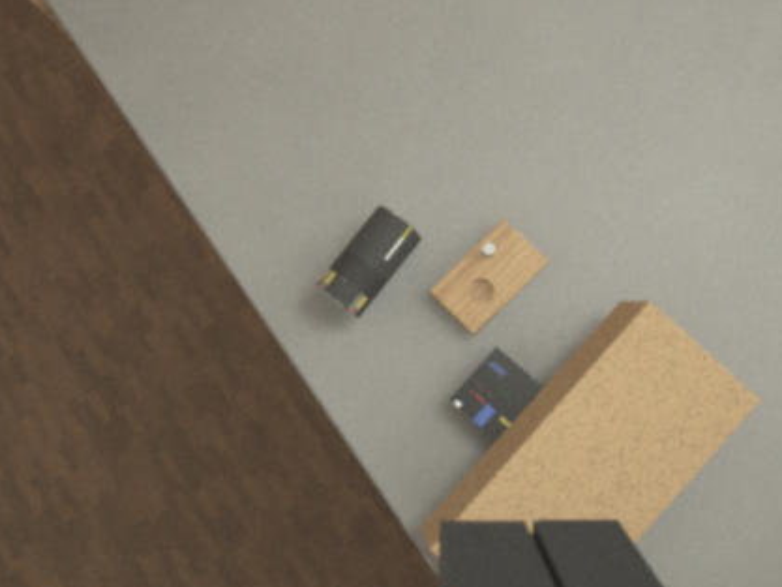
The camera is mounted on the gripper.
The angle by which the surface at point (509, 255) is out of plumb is 90°.
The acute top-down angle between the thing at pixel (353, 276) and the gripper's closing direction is 51°.
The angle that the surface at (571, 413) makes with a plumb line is 76°.
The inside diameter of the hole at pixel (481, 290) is 1.5 centimeters.
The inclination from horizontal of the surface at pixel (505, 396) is 0°.
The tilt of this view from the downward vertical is 11°.
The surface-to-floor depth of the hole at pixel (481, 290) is 0.5 centimeters.
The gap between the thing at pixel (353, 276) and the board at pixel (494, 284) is 2.3 centimeters.
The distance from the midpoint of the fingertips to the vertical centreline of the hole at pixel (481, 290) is 9.6 centimeters.
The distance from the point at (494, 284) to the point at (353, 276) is 8.3 centimeters.
